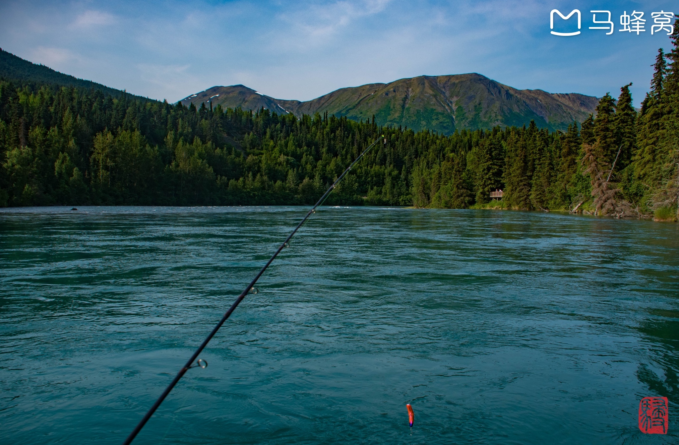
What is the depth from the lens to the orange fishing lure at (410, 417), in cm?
418.0
